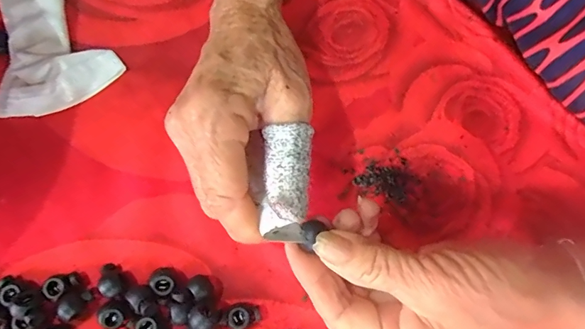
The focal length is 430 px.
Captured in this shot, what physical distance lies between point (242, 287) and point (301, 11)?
0.18 m

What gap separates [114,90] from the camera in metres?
0.28

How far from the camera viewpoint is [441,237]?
257mm

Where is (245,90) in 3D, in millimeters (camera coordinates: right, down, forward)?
(-21, -33, 195)

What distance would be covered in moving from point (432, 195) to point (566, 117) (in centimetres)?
9.1

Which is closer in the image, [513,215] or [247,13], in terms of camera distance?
[247,13]

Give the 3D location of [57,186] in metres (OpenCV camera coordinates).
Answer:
(-0.143, 0.014, 0.260)

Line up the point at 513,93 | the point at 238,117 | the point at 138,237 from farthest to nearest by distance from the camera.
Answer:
the point at 513,93 → the point at 138,237 → the point at 238,117

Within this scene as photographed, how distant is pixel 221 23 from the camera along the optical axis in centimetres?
21.4

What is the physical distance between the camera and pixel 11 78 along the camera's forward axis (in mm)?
266

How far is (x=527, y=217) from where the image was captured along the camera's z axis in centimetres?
25.2

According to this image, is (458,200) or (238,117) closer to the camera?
(238,117)

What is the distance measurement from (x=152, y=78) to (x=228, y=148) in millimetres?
119

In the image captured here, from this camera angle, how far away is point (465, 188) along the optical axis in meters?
0.26

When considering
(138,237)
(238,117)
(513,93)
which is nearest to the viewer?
(238,117)

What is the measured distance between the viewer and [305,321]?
242mm

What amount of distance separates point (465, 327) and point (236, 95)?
0.14 m

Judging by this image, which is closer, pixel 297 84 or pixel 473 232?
pixel 297 84

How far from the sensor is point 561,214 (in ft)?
0.83

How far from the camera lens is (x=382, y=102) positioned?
0.879 ft

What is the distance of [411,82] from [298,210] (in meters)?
0.12

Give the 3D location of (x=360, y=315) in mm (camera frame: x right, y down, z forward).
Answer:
(32, 70, 199)
